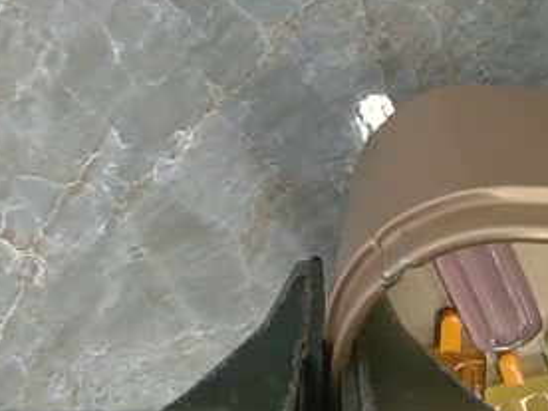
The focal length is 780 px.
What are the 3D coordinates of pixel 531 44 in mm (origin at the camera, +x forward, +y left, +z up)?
(168, -57, 36)

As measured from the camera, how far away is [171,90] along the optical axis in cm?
19.4

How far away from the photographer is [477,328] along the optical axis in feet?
0.515

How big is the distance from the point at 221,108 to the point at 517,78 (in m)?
0.071

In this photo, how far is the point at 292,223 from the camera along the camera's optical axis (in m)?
0.194

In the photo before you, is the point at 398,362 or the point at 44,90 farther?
the point at 44,90

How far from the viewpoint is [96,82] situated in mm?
199

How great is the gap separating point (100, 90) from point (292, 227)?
0.195ft

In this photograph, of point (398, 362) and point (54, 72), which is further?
point (54, 72)

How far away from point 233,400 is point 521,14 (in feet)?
0.389

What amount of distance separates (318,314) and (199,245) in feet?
0.297

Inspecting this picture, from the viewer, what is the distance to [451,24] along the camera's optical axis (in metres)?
0.172

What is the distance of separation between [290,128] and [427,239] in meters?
0.105

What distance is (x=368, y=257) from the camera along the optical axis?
9.1 centimetres

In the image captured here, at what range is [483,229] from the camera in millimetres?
86

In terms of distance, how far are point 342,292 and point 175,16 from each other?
0.111 m

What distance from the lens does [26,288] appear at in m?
0.220

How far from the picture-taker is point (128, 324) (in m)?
0.214

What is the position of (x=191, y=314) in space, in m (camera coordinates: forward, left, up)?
(0.208, 0.021, -0.029)

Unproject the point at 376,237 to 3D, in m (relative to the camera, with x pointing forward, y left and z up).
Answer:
(0.091, -0.012, -0.004)
